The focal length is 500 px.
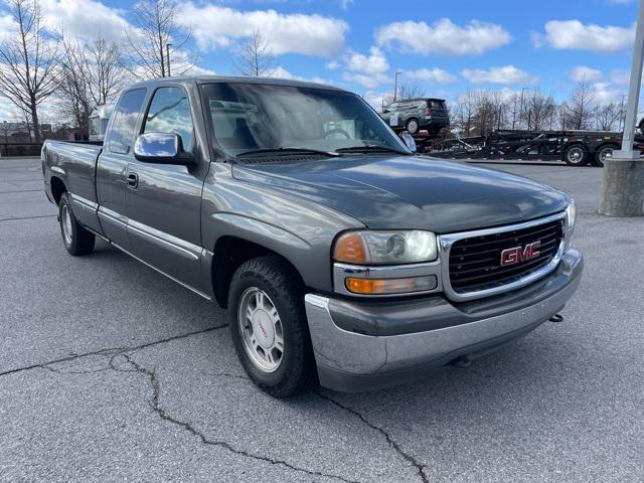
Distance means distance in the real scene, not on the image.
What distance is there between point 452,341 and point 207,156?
1.88 metres

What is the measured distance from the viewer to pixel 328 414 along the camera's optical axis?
107 inches

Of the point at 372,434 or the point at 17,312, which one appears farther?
the point at 17,312

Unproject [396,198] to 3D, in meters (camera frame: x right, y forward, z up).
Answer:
(0.36, 2.43, 0.21)

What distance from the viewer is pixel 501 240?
2.50 meters

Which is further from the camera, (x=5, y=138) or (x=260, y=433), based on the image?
(x=5, y=138)

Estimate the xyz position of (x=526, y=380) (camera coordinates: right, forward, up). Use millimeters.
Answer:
(1245, 3049, -847)

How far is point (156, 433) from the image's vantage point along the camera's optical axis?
2.51m

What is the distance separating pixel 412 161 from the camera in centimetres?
341

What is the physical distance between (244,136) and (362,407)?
184 cm

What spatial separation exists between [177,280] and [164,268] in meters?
0.20

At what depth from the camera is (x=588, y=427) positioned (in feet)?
8.43

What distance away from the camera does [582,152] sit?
19922 mm

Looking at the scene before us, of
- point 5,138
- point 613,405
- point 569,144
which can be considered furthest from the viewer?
point 5,138

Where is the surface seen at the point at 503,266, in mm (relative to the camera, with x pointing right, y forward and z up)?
(916, 2529, -124)

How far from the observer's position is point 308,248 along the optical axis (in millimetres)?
2357

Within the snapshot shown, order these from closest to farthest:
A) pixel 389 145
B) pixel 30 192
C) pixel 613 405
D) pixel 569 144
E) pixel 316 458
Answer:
pixel 316 458, pixel 613 405, pixel 389 145, pixel 30 192, pixel 569 144

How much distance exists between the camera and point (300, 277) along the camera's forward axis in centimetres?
257

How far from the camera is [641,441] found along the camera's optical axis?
245 cm

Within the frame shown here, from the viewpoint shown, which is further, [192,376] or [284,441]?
[192,376]

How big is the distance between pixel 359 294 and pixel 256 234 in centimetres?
73

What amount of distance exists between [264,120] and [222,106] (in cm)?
29

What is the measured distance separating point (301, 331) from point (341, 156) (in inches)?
55.0
